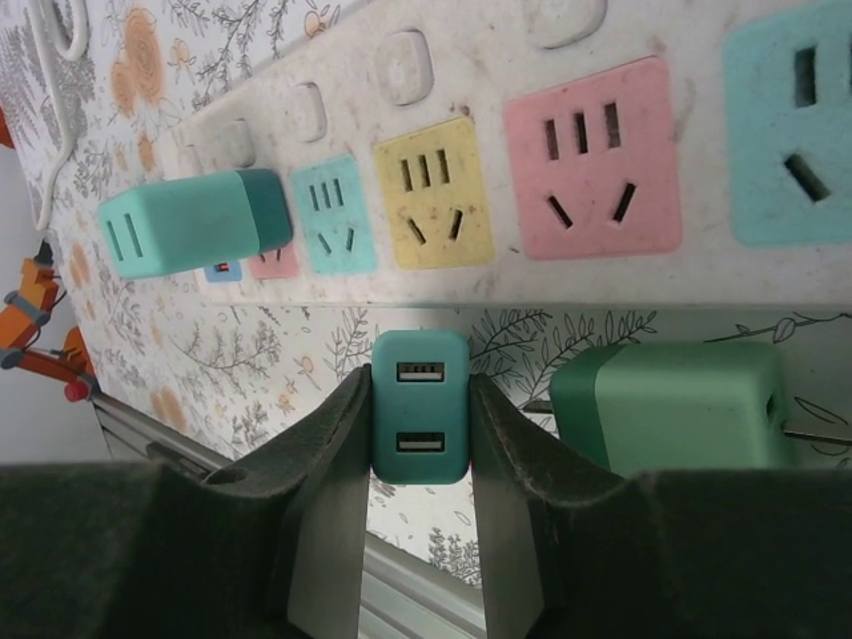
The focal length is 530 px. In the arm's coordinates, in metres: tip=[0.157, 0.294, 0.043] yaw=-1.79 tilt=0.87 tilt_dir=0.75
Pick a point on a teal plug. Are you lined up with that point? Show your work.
Teal plug: pixel (420, 426)
Going straight down, the gripper lands at: (493, 347)
Error right in the picture ≈ 0.012 m (measured parallel to the ground, though from here the point appears left of the landing spot)
Error up in the picture ≈ -0.002 m
Picture right, in the arm's axes = (cos(yaw), sin(yaw)) = (cos(-1.79), sin(-1.79)) = (-0.217, -0.976)
Picture up, in the arm's axes = (-sin(yaw), cos(yaw)) = (0.976, -0.217)
Move = error right × picture right + error up × picture up = 0.012 × (-0.217, -0.976) + (-0.002) × (0.976, -0.217) = (-0.005, -0.011) m
New position = tip + move = (0.157, 0.294) + (-0.005, -0.011) = (0.152, 0.283) m
Length of the move = √((-0.005)² + (-0.011)²) = 0.012 m
Lined up (within 0.02 m)? 0.012 < 0.02, so yes
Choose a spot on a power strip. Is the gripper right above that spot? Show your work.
Power strip: pixel (533, 80)
Going straight down, the gripper lands at: (493, 347)
Error right in the picture ≈ 0.027 m
Error up in the picture ≈ 0.079 m
Picture right, in the arm's axes = (cos(yaw), sin(yaw)) = (cos(-1.79), sin(-1.79)) = (-0.217, -0.976)
Picture up, in the arm's axes = (-sin(yaw), cos(yaw)) = (0.976, -0.217)
Move = error right × picture right + error up × picture up = 0.027 × (-0.217, -0.976) + 0.079 × (0.976, -0.217) = (0.071, -0.043) m
New position = tip + move = (0.157, 0.294) + (0.071, -0.043) = (0.228, 0.251) m
Length of the move = √(0.071² + (-0.043)²) = 0.083 m
Lined up (within 0.02 m)? 0.083 ≥ 0.02, so no
